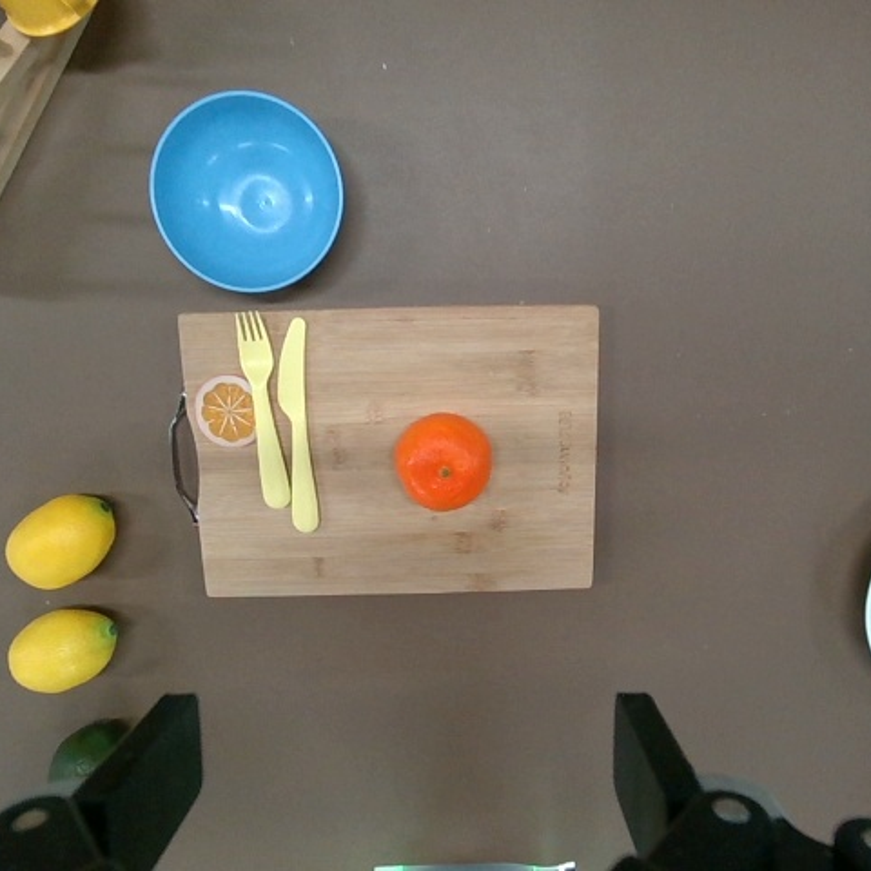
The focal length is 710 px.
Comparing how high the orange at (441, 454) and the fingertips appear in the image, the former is higher.
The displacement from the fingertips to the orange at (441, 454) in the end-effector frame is 0.0in to the right, 0.9in up and 14.1in forward.
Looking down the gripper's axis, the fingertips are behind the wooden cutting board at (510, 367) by 16.0in.
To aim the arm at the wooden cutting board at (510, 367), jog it 2.2in to the right and 3.4in up.
